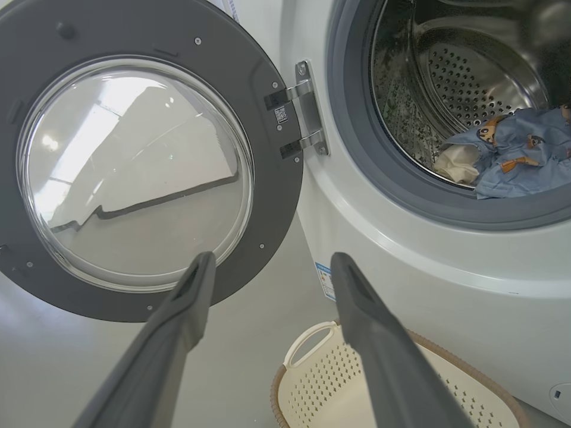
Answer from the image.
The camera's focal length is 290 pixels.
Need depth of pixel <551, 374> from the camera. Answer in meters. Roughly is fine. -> 0.34 meters
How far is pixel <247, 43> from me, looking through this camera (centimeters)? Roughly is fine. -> 34 centimeters
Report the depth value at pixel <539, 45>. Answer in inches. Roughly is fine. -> 17 inches
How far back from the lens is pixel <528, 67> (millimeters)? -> 462 millimeters
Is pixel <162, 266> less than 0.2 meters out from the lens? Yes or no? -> No
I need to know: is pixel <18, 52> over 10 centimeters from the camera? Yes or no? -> Yes
